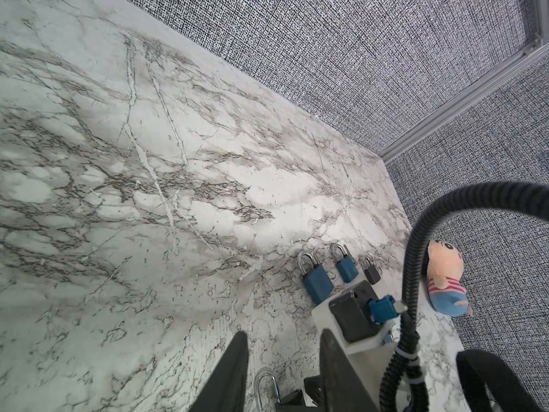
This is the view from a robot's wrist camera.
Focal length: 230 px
The estimated depth of the spot at (22, 163) from the camera is 20 cm.
Comparing how far the spot at (215, 373) and the spot at (353, 29) are from the camera, the nearer is the spot at (215, 373).
The distance between the lens and the spot at (330, 373) is 7 cm.
From the camera's viewpoint, the farther of the spot at (188, 174) and the spot at (540, 393) is the spot at (540, 393).
The distance from the camera to the spot at (215, 340) is 23 cm.
The distance from the spot at (353, 29) to the spot at (215, 340) is 61 cm.
Going straight from the spot at (188, 174) to the spot at (540, 393) covers 86 cm.
